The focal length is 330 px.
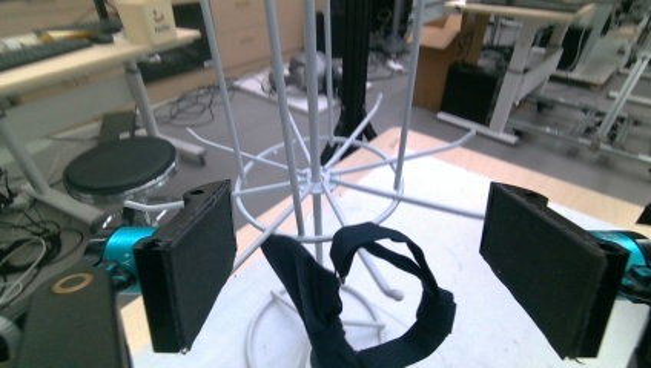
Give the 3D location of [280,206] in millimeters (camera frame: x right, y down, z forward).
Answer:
(-70, 37, 527)

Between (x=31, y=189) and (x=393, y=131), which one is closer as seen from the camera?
(x=393, y=131)

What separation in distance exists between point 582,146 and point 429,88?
0.91 metres

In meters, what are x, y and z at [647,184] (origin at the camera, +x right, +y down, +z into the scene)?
(1.558, 0.010, 1.594)

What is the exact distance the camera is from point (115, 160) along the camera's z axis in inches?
39.46

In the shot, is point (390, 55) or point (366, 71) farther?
point (390, 55)

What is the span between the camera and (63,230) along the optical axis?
1345 millimetres

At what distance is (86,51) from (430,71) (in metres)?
1.80

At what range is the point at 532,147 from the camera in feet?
6.13

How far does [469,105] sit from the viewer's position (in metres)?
2.02

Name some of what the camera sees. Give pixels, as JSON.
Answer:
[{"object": "dark bow tie", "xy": [361, 299]}]

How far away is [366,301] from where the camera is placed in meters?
0.36

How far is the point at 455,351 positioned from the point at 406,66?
118.76 inches

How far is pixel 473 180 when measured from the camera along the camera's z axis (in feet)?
1.81

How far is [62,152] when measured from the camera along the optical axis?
1.87m

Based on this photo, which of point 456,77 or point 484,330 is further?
point 456,77

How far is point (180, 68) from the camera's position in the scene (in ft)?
7.96

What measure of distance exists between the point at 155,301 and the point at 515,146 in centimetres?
215.5
